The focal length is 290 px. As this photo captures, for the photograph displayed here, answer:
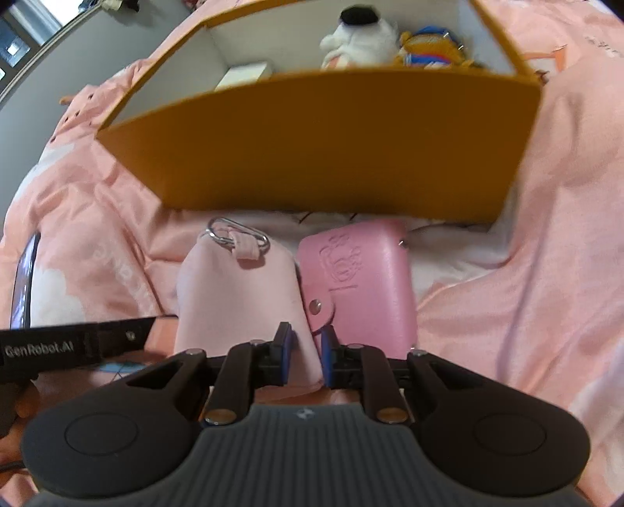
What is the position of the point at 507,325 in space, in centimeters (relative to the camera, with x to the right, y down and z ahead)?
(11.7, 3.7, 13.9)

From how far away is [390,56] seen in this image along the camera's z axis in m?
0.20

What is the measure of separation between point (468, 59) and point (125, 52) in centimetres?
174.5

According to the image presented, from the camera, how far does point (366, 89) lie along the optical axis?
105 mm

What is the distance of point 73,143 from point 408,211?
493 mm

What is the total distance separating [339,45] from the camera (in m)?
0.20

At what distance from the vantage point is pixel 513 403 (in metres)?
0.05

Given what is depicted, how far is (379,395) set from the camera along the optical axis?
0.07 metres

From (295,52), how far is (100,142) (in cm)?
23.6

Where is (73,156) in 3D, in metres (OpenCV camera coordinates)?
(-0.311, -0.142, 0.275)

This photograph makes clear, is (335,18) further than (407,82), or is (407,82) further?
(335,18)

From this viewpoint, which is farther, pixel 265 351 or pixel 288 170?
pixel 288 170

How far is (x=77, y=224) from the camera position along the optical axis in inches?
8.75

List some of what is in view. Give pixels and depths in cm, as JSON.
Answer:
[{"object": "small white box", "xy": [245, 75], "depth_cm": 29.1}, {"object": "white plush toy", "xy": [358, 39], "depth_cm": 18.9}, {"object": "open orange box", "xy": [319, 148], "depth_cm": 14.7}, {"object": "metal carabiner", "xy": [238, 234], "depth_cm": 16.3}, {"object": "pink bedspread", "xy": [545, 234], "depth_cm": 12.7}, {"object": "pale pink pouch", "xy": [238, 300], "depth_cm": 15.1}]

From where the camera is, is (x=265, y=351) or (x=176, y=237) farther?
(x=176, y=237)

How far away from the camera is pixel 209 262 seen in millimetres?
153

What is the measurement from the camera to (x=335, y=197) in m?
0.19

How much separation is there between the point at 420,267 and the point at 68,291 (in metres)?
0.28
